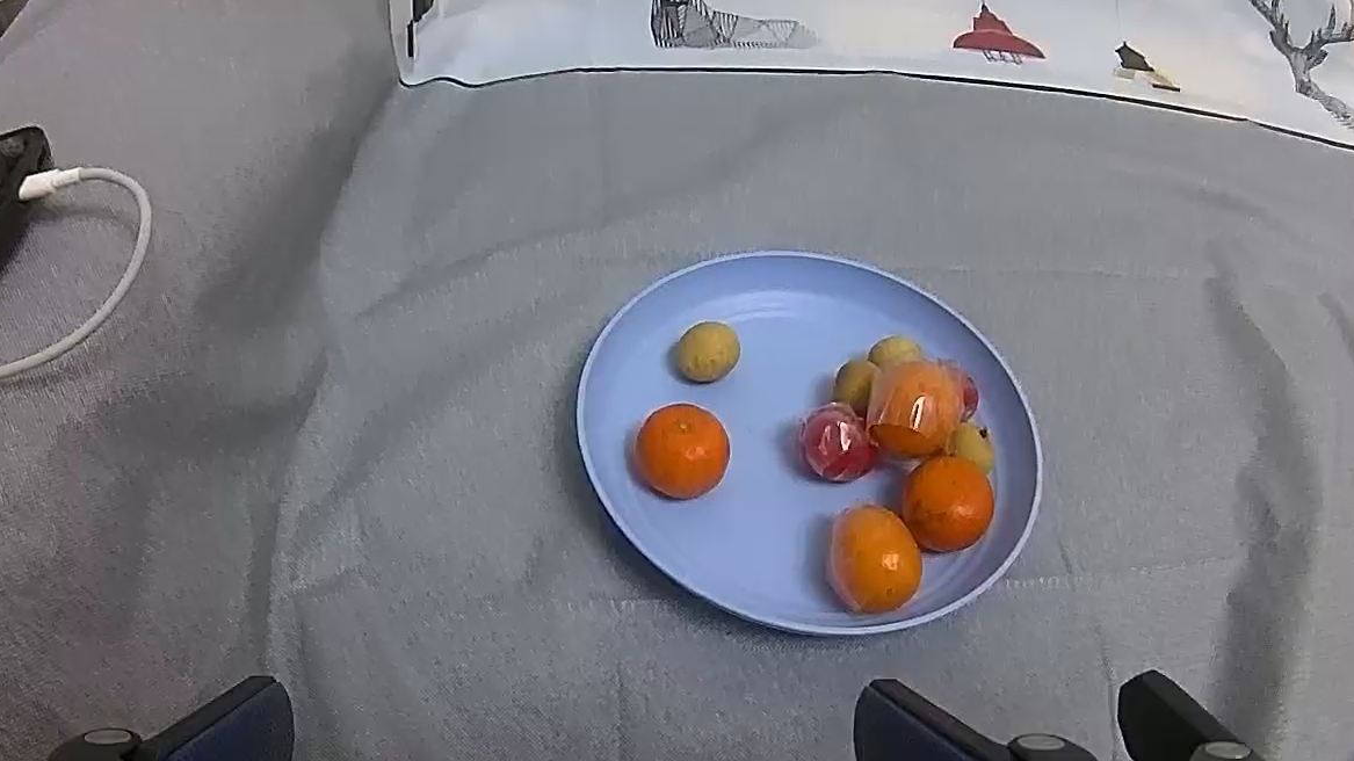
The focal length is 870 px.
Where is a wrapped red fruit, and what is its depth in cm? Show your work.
Location: (838, 443)
Endpoints: (818, 410), (848, 480)
Size in pixels = √((848 − 818)² + (480 − 410)²) = 76 px
Real size ≈ 3.1 cm
Depth = focal length × real size ÷ size in pixels = 870 × 3.1 ÷ 76 = 35.5 cm
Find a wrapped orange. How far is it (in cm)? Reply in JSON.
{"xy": [913, 408], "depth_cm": 32.1}
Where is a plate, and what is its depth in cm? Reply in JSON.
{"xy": [768, 307], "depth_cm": 39.8}
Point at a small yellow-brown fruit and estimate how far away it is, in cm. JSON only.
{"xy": [707, 350], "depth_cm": 36.8}
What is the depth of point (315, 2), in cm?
38.2
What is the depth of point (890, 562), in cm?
29.7
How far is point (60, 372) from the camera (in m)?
0.220
